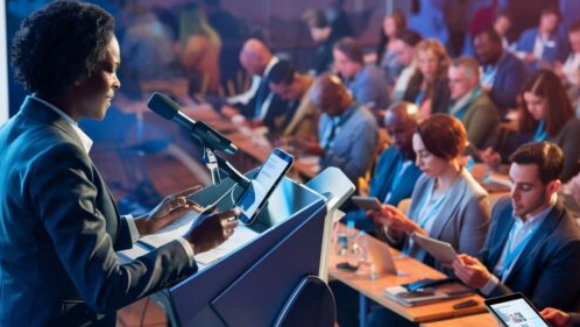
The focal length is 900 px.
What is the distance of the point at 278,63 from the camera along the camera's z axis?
28.1 ft

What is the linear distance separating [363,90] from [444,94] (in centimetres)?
97

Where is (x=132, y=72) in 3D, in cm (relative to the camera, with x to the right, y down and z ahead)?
(-175, -101, 1001)

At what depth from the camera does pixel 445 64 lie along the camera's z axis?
883 cm

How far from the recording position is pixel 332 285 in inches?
189

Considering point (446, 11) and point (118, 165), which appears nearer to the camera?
point (118, 165)

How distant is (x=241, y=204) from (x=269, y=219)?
0.56 feet

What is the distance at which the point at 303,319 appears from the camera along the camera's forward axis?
216cm

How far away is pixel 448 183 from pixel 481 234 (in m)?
0.31

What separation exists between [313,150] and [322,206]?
479cm

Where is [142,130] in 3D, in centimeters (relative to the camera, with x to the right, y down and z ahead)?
(-162, -36, 995)

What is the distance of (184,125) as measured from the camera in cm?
231

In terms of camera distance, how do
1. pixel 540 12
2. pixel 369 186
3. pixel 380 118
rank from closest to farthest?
pixel 369 186, pixel 380 118, pixel 540 12

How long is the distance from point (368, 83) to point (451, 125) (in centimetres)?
482

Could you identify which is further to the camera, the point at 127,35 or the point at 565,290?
the point at 127,35

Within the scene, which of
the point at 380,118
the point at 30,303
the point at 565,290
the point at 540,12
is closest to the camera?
the point at 30,303

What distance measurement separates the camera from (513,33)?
473 inches

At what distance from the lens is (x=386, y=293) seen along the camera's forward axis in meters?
3.83

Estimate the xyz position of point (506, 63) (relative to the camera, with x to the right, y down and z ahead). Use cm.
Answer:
(236, -109, 985)

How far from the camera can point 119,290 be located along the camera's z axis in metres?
1.93

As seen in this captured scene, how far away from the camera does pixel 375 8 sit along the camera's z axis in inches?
466

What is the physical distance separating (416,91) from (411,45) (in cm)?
77

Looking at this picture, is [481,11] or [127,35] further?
[481,11]
